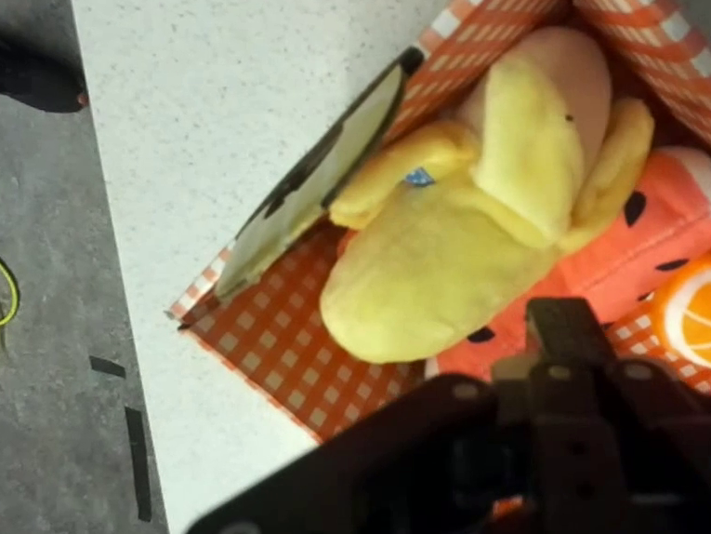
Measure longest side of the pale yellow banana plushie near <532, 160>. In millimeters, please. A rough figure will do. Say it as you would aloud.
one hundred nine millimetres

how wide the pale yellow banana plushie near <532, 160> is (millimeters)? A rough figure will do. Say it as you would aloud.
fifty-five millimetres

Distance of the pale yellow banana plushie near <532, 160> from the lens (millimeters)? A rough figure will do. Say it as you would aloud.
one hundred seventy millimetres

